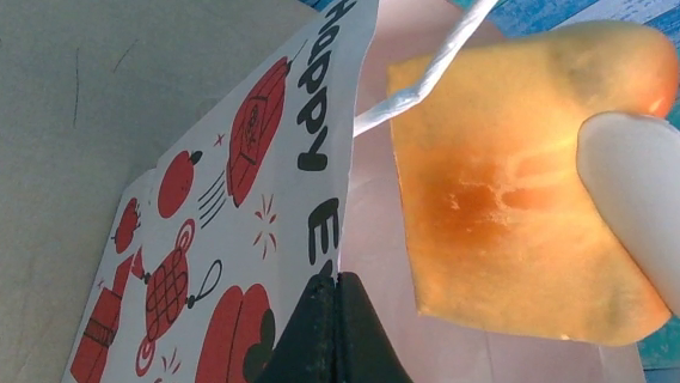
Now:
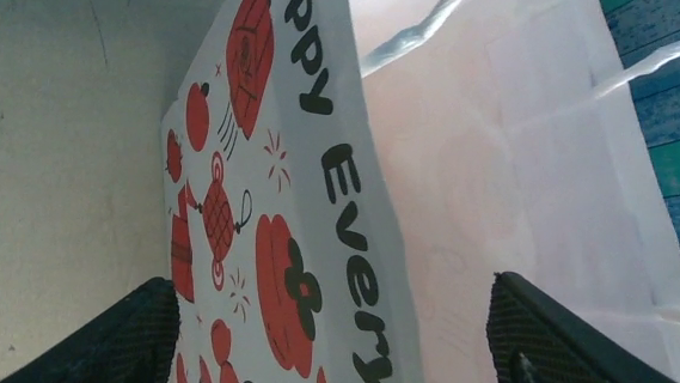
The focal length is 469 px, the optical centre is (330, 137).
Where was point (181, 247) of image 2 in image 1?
[100, 325]
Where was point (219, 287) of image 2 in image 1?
[141, 372]
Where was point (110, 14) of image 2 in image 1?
[92, 77]
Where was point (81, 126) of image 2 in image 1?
[28, 177]
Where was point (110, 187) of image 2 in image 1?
[38, 248]
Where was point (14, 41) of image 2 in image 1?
out of view
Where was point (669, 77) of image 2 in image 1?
hidden
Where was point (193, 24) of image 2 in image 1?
[171, 105]
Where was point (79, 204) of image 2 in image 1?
out of view
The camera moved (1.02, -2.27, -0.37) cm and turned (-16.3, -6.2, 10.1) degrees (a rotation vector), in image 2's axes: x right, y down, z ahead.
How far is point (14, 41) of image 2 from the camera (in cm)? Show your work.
In image 1: out of view, so can't triangulate
Estimated depth ~ 30.9 cm
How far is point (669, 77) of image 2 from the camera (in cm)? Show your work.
In image 1: hidden, so can't triangulate
Estimated depth ~ 72.5 cm
